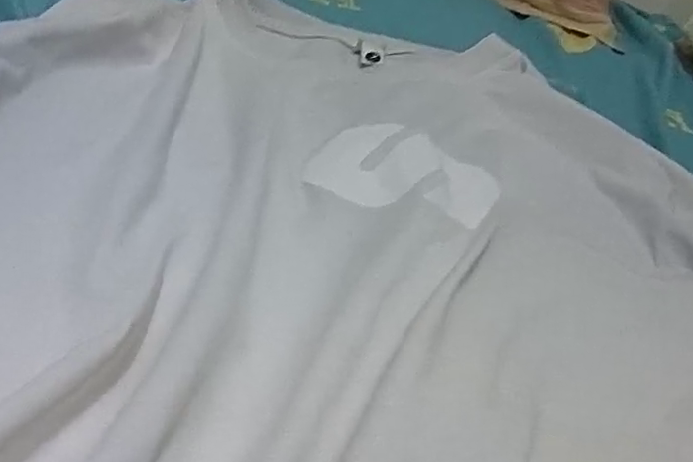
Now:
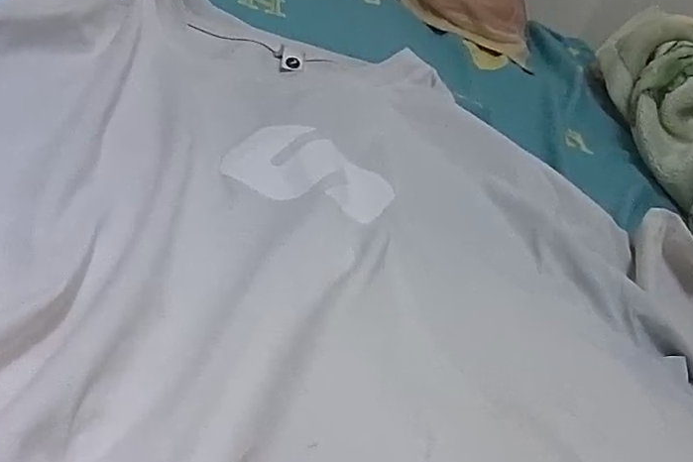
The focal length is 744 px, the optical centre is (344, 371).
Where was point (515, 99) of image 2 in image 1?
[609, 81]
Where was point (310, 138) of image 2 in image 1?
[402, 136]
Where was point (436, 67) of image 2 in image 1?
[525, 52]
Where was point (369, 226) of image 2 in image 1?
[474, 230]
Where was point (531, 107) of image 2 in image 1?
[627, 88]
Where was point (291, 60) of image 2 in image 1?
[371, 55]
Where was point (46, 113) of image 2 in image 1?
[103, 130]
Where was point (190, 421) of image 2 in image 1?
out of view
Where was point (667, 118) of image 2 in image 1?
out of view
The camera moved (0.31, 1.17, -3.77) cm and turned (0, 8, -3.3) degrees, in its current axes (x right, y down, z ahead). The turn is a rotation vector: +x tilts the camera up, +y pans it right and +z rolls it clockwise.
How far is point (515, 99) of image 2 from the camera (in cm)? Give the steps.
In image 1: (609, 81)
Lens distortion: too large to triangulate
Estimated depth: about 76.1 cm
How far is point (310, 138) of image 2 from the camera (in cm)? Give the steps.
In image 1: (402, 136)
Lens distortion: too large to triangulate
Estimated depth: about 39.4 cm
